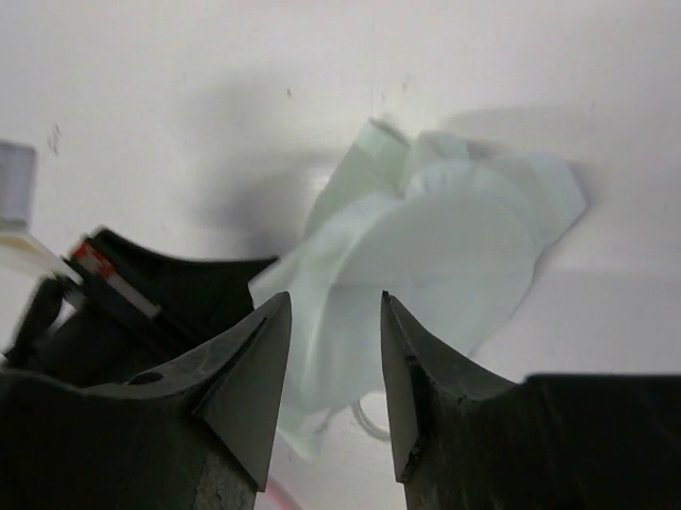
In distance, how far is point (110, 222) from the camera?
360 mm

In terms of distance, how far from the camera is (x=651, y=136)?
21.3cm

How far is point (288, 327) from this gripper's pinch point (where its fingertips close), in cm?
1.8

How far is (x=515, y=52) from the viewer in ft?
0.76

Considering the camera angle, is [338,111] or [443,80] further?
[338,111]

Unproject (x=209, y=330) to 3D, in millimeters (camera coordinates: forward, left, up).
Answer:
(232, 78, -43)

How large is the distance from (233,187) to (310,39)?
0.379ft

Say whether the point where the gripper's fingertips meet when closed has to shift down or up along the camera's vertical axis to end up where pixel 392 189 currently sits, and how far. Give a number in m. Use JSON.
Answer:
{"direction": "up", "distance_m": 0.059}

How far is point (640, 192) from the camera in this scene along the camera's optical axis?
0.712 ft

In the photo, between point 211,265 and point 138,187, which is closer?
point 211,265

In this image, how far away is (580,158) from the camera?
0.23 metres

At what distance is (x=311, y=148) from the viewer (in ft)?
0.93

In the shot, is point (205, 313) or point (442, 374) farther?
point (205, 313)

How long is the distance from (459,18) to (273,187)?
0.16 metres

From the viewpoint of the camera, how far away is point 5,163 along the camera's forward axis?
18.3cm

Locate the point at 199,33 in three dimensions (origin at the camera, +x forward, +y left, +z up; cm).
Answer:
(30.5, 11.0, 16.2)

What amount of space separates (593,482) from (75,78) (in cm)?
44.7

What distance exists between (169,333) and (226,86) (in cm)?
18.3

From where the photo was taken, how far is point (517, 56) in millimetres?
231

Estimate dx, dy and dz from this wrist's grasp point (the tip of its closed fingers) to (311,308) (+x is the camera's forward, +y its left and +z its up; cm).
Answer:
(3.5, 1.1, -0.6)

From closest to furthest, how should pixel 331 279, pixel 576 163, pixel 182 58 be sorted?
pixel 331 279
pixel 576 163
pixel 182 58

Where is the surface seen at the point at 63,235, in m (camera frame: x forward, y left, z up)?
(0.384, 0.265, 0.016)

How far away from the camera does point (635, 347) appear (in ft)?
0.74

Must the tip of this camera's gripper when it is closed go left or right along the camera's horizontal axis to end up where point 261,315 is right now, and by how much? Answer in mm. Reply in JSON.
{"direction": "left", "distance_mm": 20}

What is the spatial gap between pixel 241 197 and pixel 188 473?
261 mm

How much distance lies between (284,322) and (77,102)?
0.35 metres

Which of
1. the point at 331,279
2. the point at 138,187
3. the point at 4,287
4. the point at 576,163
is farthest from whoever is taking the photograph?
the point at 4,287
